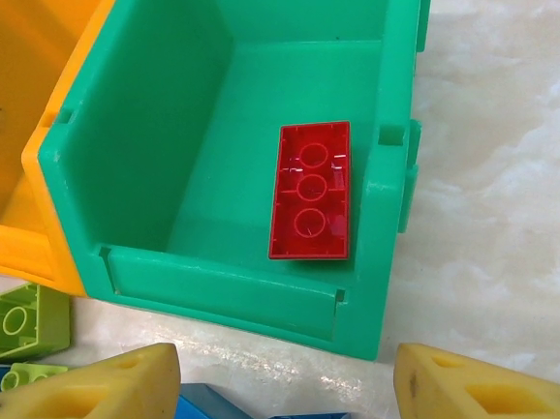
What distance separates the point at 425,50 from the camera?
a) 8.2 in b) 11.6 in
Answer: a
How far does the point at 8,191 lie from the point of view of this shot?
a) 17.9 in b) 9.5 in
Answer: b
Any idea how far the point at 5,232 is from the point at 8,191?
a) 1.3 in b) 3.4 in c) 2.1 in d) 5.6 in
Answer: b
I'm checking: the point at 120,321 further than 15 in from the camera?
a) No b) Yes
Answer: a
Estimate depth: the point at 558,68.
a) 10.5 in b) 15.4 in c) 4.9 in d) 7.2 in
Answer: d
